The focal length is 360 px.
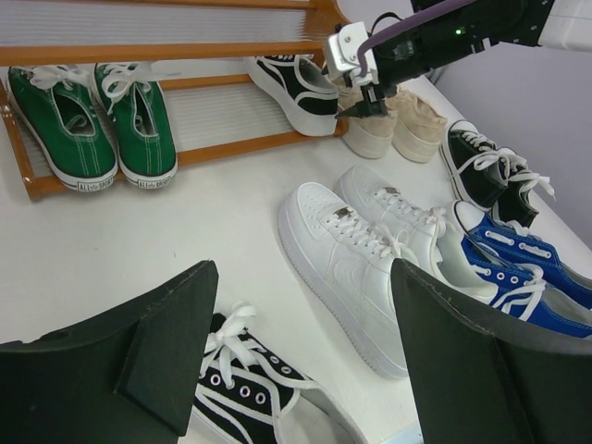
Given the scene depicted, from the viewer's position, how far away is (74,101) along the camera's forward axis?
0.411m

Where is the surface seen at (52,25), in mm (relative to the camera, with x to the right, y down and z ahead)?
(-285, -226, 409)

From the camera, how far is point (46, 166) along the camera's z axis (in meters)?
0.434

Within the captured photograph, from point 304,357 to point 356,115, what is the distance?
32.0 cm

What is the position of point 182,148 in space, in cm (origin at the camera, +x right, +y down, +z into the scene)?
(-17.6, -11.0, 53.7)

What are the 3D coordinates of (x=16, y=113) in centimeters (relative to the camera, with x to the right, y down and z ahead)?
(-35.8, -13.8, 45.0)

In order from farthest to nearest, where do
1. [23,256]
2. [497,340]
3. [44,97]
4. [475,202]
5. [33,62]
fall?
[475,202], [44,97], [23,256], [33,62], [497,340]

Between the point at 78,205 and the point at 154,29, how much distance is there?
0.256 metres

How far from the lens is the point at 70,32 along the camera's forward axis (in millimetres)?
417

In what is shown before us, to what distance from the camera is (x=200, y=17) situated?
51.7 centimetres

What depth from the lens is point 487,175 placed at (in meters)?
0.637

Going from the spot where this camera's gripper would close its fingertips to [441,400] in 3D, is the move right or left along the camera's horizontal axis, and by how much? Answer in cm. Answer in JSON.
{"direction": "right", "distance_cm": 3.6}

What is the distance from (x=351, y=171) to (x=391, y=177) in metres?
0.136

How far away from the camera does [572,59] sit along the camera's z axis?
73.0 centimetres

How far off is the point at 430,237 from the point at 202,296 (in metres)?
0.352

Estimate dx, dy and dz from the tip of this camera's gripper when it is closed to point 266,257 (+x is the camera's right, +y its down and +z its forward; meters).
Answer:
(-0.045, 0.026, 0.320)

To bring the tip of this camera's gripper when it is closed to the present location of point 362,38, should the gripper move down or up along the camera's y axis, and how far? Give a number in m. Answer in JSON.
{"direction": "up", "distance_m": 0.217}

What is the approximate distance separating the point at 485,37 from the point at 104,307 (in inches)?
19.09

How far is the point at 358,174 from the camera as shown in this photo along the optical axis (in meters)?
0.544

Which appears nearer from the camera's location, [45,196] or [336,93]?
[45,196]

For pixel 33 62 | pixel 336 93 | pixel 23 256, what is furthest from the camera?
pixel 336 93

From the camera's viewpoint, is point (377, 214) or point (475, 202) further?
point (475, 202)

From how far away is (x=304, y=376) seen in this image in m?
0.311

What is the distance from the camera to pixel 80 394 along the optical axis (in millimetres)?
61

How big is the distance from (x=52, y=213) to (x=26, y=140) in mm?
108

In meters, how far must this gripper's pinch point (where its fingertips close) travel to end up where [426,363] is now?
0.061
